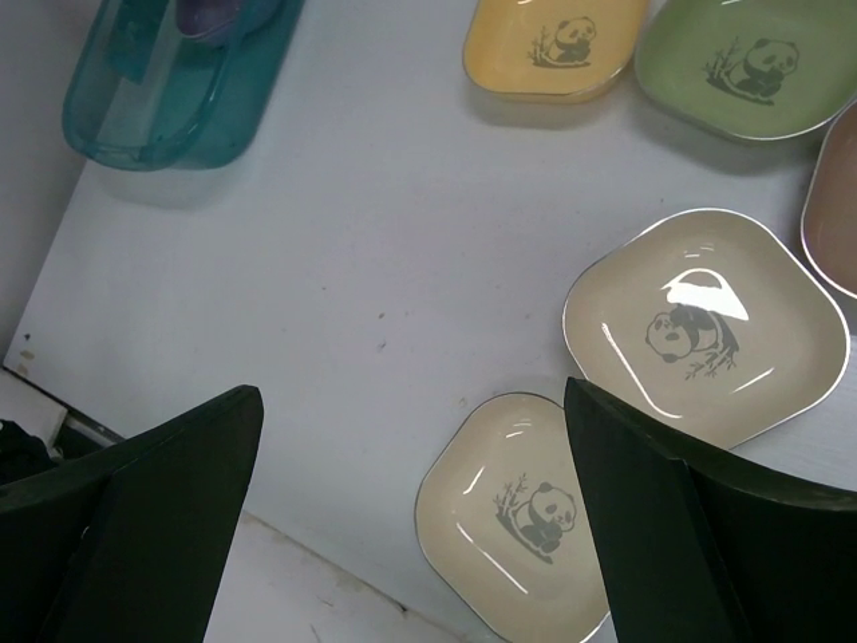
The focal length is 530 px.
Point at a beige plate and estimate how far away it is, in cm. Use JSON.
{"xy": [700, 322], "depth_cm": 35.4}
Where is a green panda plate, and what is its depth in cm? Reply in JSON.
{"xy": [757, 70], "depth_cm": 37.5}
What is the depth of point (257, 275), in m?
0.53
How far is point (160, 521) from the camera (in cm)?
9.3
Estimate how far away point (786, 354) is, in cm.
32.9
